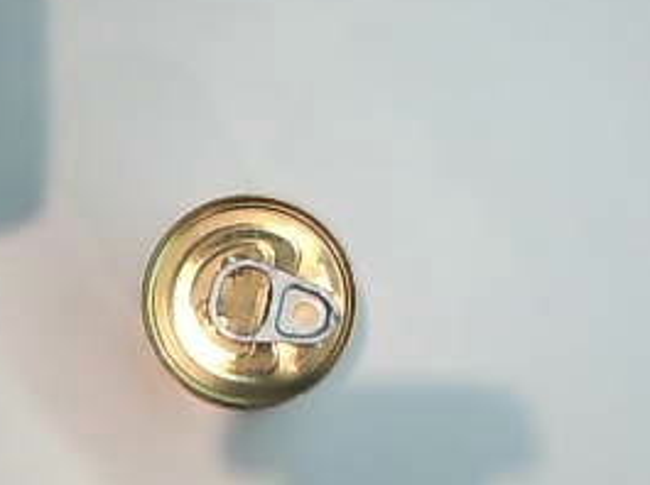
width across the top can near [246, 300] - 2.1 inches
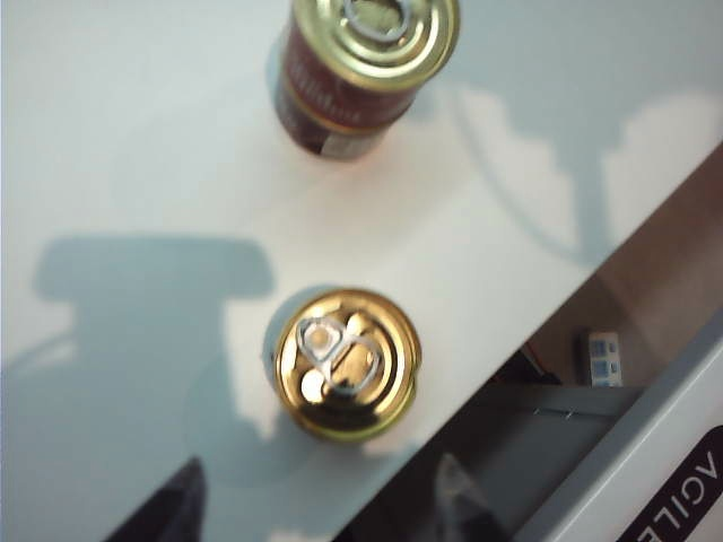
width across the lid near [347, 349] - 2.0 inches
